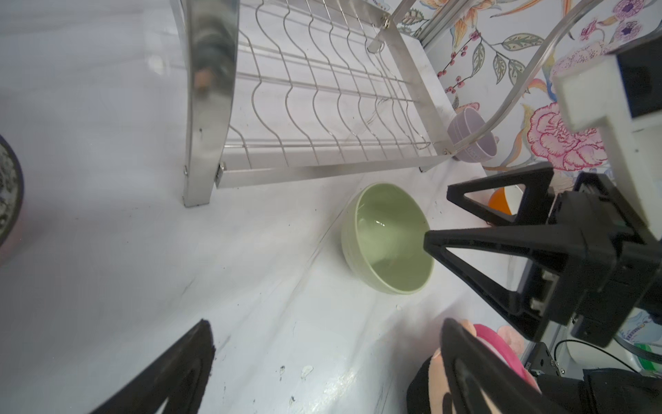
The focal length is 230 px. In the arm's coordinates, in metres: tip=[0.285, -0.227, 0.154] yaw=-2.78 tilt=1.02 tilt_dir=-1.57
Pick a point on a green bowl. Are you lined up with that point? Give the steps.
Green bowl: at (384, 223)
Where the gripper would land if it went straight down: (244, 330)
Error right in the image ≈ 0.160 m
Error up in the image ≈ 0.115 m
Image right, in the arm's axes = (cos(yaw), sin(yaw)) = (cos(-2.78), sin(-2.78)) = (-0.935, -0.354)
Image up, in the arm's axes = (-sin(yaw), cos(yaw)) = (0.354, -0.935)
Move = error right × image right + error up × image up = 0.160 × (-0.935, -0.354) + 0.115 × (0.354, -0.935) = (-0.109, -0.164) m
New position = tip + move = (0.285, -0.227) + (-0.109, -0.164) = (0.176, -0.391) m
Distance to move = √((-0.109)² + (-0.164)²) = 0.197 m
Lined up (within 0.02 m)? 0.197 ≥ 0.02, so no
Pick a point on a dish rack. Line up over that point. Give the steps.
Dish rack: at (304, 107)
Where the gripper would land if it went straight down: (244, 330)
Error right in the image ≈ 0.042 m
Error up in the image ≈ 0.258 m
Image right, in the arm's axes = (cos(yaw), sin(yaw)) = (cos(-2.78), sin(-2.78)) = (-0.935, -0.354)
Image up, in the arm's axes = (-sin(yaw), cos(yaw)) = (0.354, -0.935)
Move = error right × image right + error up × image up = 0.042 × (-0.935, -0.354) + 0.258 × (0.354, -0.935) = (0.052, -0.256) m
New position = tip + move = (0.285, -0.227) + (0.052, -0.256) = (0.337, -0.483) m
Distance to move = √(0.052² + (-0.256)²) = 0.261 m
Lined up already (within 0.02 m)? 0.261 ≥ 0.02, so no
